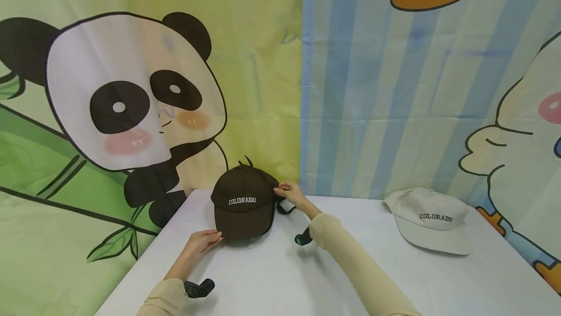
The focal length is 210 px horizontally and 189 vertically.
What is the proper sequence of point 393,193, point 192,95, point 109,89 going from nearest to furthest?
point 109,89 → point 192,95 → point 393,193

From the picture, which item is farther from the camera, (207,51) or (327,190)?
(327,190)

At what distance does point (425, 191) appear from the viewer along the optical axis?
654 mm

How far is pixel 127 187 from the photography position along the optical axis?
555 mm

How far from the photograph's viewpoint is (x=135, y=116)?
0.509 meters

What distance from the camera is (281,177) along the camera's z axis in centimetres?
72.9

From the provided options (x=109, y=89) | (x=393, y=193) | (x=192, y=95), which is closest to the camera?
(x=109, y=89)

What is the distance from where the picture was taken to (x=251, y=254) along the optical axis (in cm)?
55.3

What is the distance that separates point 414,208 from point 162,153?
0.776m

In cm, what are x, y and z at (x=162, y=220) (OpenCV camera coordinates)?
(-38.1, 21.8, 64.9)

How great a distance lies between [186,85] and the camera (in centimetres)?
59.0

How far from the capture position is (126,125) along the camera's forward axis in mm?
514

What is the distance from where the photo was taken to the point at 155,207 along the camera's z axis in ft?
2.072

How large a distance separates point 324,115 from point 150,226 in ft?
2.066

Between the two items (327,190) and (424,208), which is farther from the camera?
(327,190)

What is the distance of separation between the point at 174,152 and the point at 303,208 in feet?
1.511

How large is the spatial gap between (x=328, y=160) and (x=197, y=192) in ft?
1.636

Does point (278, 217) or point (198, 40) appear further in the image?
point (278, 217)

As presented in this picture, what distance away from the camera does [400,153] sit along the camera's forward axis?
640 mm

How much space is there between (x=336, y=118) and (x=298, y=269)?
453mm

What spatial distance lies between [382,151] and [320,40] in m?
0.388

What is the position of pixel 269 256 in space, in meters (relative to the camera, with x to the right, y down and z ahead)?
(-0.034, 0.290, 0.547)

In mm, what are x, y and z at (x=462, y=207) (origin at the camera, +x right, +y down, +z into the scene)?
(522, 158, 596)
